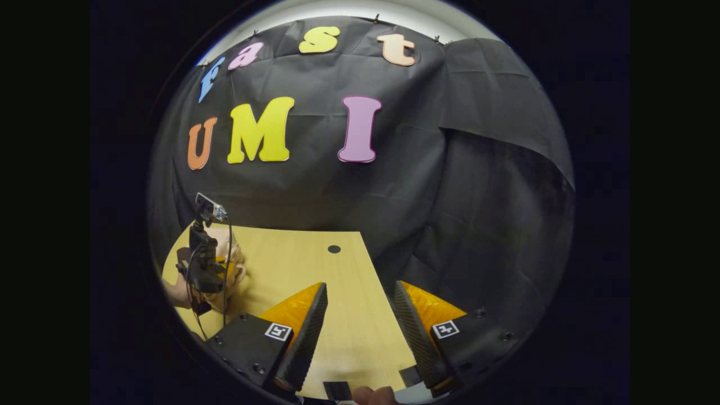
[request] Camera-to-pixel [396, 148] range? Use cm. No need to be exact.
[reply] 80 cm.
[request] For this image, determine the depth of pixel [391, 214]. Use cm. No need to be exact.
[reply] 96 cm.
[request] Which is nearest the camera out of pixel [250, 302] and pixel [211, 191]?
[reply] Pixel [250, 302].
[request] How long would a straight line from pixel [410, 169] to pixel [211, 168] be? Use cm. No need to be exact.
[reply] 99 cm.
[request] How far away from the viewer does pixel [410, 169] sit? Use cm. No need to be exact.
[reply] 87 cm.
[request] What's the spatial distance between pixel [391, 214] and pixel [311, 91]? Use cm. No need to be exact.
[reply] 78 cm.
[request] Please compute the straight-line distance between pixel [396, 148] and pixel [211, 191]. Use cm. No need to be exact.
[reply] 94 cm.
